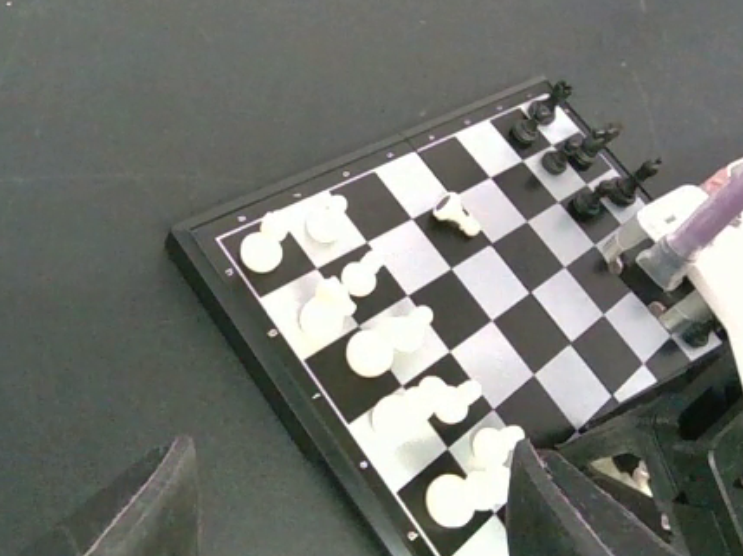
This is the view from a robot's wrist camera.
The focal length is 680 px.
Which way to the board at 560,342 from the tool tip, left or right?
Right

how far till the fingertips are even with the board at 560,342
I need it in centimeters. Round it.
21cm

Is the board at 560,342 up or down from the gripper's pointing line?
Down

